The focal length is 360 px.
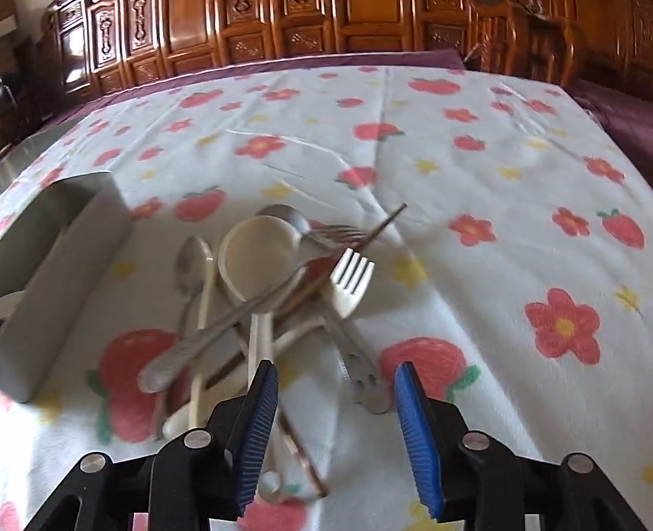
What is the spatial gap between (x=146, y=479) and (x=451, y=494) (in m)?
0.069

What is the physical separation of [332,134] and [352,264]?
216 millimetres

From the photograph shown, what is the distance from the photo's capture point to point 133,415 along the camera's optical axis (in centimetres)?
17.2

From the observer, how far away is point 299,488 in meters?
0.142

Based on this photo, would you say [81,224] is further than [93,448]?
Yes

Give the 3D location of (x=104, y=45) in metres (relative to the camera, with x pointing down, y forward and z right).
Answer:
(-1.017, 1.173, -1.013)

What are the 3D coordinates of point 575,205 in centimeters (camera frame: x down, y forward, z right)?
(-5.6, 25.9, 21.9)

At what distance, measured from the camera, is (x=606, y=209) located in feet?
0.830

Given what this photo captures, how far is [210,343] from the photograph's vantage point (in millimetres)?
188

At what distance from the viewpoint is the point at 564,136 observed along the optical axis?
0.352m

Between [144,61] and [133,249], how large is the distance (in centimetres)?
139.8

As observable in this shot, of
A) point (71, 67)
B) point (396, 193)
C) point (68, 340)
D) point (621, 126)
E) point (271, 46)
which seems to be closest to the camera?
point (68, 340)

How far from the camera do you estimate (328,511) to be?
133 mm

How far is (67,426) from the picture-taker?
16.7 cm

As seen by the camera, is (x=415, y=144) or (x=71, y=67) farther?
(x=71, y=67)

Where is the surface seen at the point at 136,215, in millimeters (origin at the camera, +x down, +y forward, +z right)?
(-50, 312, -185)

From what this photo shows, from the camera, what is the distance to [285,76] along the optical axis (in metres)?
0.565

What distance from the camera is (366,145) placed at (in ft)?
1.140

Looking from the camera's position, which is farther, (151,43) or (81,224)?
(151,43)

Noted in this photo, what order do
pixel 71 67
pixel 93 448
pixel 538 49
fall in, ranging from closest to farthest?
1. pixel 93 448
2. pixel 538 49
3. pixel 71 67

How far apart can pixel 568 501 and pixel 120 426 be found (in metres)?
0.212

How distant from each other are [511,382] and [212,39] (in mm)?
1432

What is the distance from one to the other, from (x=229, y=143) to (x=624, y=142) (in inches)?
30.76
